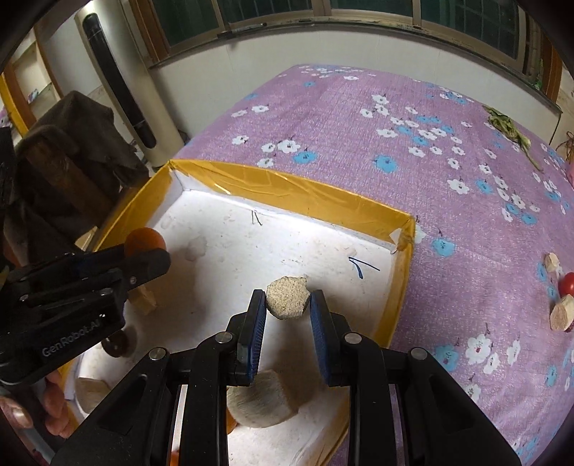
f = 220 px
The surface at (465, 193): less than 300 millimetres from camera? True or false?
true
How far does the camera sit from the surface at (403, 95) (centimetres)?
27.5 centimetres
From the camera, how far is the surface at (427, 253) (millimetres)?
142 millimetres
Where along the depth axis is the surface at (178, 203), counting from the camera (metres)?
0.212 metres
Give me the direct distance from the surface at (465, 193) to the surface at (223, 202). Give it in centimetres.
24.2 centimetres
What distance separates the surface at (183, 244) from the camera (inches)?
7.1 inches
